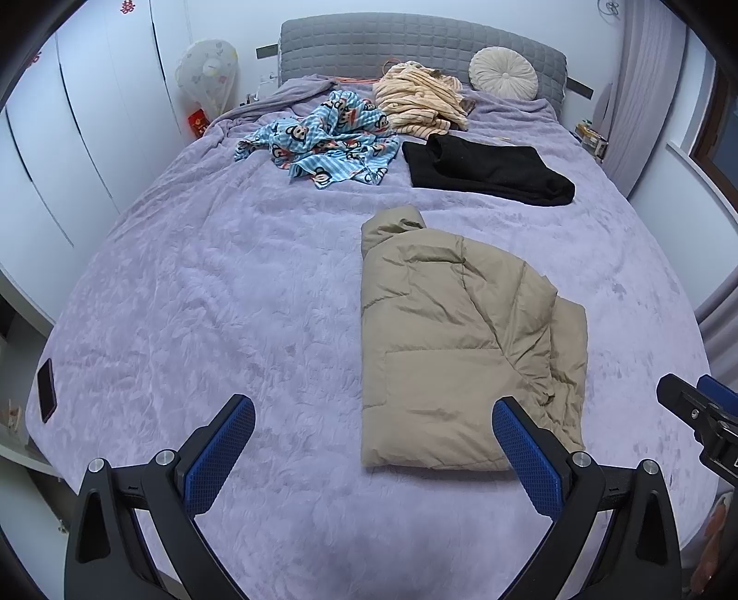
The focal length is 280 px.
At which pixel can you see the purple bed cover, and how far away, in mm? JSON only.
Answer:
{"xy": [230, 300], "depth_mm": 443}

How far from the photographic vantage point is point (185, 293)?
449mm

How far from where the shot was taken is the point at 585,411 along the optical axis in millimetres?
340

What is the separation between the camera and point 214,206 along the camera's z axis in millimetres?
597

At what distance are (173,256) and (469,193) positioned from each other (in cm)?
68.6

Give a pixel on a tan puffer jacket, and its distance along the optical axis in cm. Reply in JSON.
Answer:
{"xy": [452, 341], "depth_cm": 30.7}

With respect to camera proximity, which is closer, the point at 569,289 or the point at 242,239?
the point at 569,289

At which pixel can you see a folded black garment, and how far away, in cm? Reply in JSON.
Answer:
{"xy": [488, 170], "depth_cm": 64.8}

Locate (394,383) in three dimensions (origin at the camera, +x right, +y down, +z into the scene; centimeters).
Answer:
(2.5, 7.4, 31.0)

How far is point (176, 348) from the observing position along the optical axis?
0.394m

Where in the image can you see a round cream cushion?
[502,74]

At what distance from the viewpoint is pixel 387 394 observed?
30.5 centimetres

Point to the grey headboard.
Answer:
[392,41]

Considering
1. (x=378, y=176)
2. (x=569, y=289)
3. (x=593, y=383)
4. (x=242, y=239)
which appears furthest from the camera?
(x=378, y=176)

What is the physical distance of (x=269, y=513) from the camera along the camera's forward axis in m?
0.271

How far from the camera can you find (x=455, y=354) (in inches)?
11.94

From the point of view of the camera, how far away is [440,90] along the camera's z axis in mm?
781

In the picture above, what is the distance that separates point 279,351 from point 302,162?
1.495 ft

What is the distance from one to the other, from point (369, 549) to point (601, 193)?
115.4 centimetres

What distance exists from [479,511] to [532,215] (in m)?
0.629

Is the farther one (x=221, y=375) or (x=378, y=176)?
(x=378, y=176)

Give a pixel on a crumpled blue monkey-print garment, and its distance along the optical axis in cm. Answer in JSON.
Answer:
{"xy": [322, 138], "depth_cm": 64.8}

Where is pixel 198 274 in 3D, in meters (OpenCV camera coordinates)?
(-0.335, -0.080, 0.475)
